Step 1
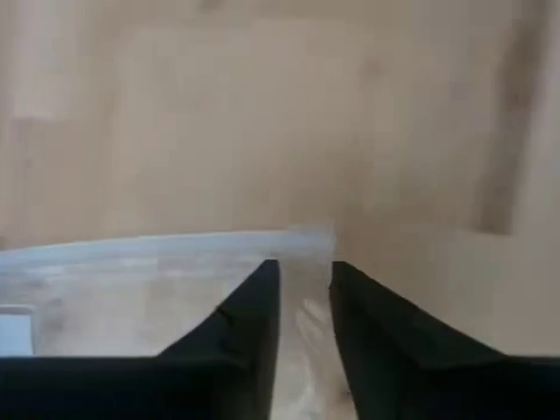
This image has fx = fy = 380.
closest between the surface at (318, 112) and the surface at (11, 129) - the surface at (318, 112)
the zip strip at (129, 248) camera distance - 0.128 meters
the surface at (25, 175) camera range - 0.137 meters
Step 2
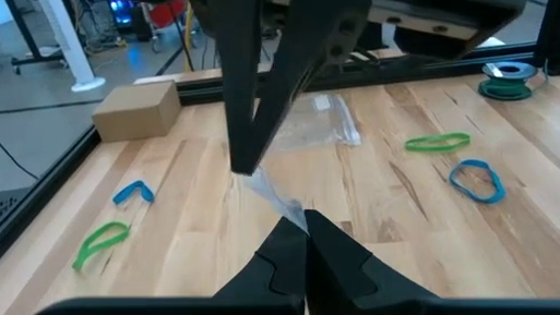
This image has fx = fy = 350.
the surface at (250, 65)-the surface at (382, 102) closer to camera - the surface at (250, 65)
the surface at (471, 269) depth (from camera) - 0.279 meters
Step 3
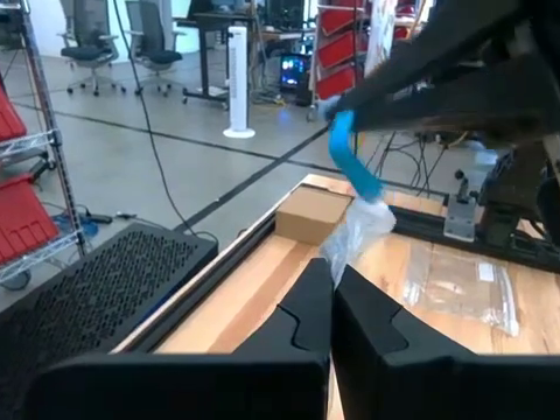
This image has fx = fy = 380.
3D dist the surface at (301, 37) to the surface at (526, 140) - 4.640 meters
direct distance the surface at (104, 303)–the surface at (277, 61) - 4.291 meters
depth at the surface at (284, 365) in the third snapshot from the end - 0.120 meters
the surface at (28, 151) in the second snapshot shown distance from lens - 2.184 meters
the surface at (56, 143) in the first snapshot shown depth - 0.135 meters
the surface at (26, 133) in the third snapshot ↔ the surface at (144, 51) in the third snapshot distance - 3.905 meters
